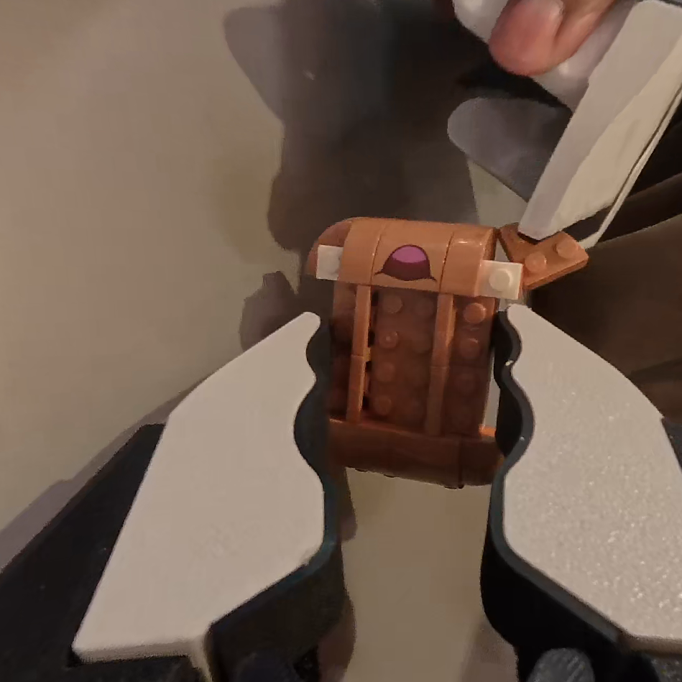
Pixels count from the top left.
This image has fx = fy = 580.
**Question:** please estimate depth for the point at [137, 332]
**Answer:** about 13.2 centimeters

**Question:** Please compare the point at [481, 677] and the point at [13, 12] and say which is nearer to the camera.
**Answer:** the point at [13, 12]

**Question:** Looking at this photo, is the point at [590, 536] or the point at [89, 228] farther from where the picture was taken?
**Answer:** the point at [89, 228]

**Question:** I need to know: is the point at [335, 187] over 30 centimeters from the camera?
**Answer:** no

